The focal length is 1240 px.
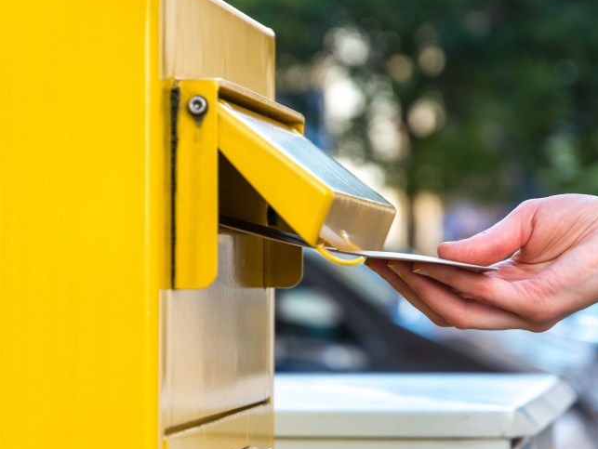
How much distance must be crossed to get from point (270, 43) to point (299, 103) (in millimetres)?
17436

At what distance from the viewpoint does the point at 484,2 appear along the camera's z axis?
17.9 metres

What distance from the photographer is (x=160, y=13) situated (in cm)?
134

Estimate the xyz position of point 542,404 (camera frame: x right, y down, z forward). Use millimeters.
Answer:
(486, 360, 2474)

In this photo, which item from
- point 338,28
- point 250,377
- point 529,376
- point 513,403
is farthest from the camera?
point 338,28

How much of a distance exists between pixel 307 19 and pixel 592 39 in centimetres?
411

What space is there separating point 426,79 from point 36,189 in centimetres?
1855

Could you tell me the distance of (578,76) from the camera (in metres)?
18.1

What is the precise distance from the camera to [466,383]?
2815 millimetres

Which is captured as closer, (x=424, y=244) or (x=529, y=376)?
(x=529, y=376)

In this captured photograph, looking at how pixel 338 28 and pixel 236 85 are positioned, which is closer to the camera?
pixel 236 85

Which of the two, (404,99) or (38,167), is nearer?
(38,167)

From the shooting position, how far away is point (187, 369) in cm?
141

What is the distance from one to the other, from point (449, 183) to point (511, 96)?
121 inches

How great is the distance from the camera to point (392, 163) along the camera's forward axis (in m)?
21.5

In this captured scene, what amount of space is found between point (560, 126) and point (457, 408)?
16.8 m

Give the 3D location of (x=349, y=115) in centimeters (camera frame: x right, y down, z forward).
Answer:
(88, -191, 2172)

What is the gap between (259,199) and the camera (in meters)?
1.63

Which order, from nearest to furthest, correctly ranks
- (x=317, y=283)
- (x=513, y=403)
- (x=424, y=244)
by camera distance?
(x=513, y=403), (x=317, y=283), (x=424, y=244)

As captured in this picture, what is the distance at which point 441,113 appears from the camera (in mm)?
20772

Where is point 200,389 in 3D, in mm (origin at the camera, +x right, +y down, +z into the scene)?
(-116, 195, 1460)

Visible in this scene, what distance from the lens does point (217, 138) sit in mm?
1355

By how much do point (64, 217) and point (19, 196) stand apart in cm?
5
